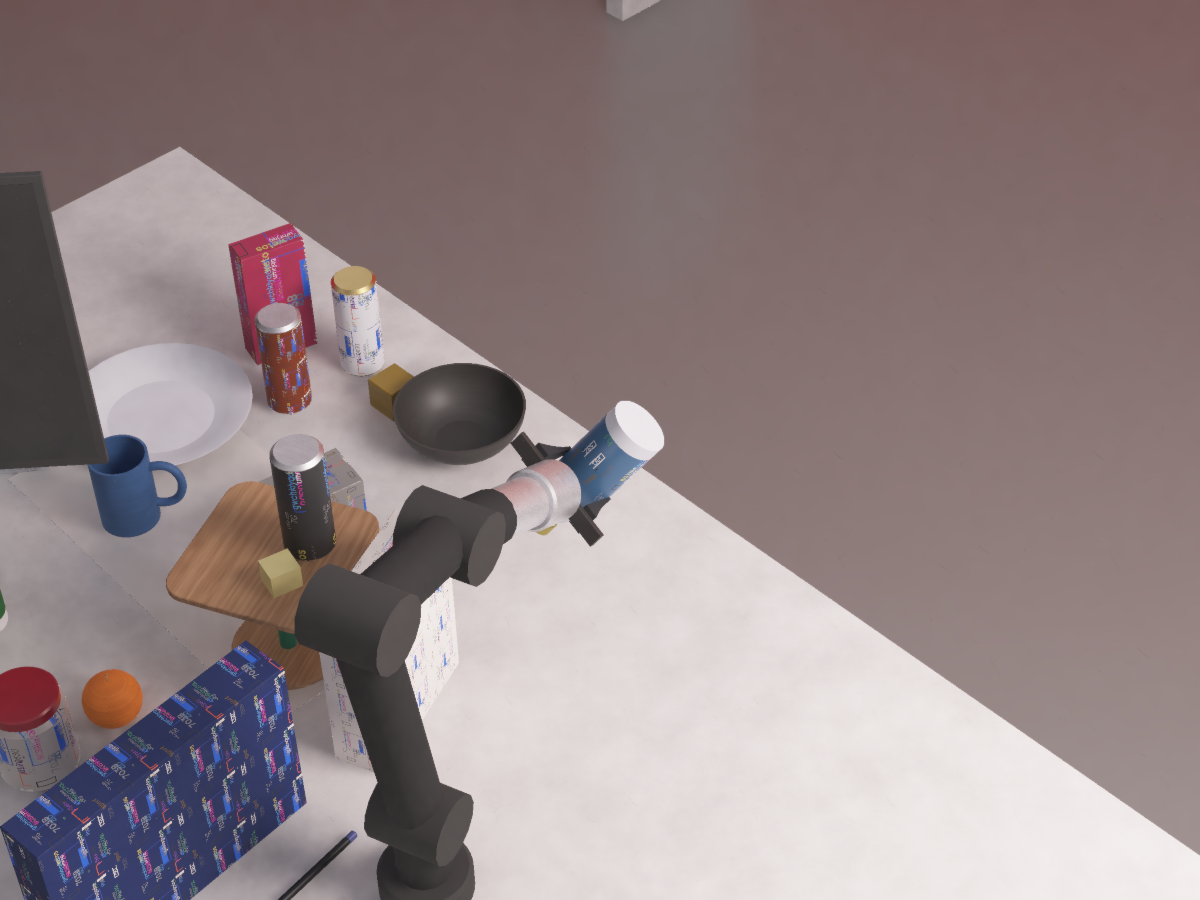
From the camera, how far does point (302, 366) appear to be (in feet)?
8.19

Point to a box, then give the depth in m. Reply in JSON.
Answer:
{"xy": [271, 280], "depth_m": 2.528}

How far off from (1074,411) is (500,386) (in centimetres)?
137.9

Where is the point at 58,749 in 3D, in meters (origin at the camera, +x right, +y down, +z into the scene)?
(-0.533, 0.295, 2.107)

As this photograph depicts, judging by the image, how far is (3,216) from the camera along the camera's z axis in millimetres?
2056

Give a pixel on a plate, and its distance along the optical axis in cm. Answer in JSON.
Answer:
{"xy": [172, 399], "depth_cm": 254.9}

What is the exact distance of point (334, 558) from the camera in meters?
2.16

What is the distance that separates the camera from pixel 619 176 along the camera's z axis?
13.251ft

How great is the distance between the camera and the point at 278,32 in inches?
173.66

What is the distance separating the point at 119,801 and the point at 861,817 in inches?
28.21

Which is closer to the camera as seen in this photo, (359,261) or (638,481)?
(638,481)

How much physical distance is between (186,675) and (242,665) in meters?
0.28

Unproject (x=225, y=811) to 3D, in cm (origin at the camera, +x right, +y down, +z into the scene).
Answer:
(-35.3, 34.1, 201.6)

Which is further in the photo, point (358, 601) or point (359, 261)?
point (359, 261)

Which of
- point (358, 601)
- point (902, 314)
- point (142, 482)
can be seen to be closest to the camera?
point (358, 601)

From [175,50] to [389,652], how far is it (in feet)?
9.62

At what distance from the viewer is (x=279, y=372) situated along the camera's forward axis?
8.149 ft

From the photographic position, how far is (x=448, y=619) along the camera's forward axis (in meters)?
2.19

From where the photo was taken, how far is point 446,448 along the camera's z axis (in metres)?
2.48
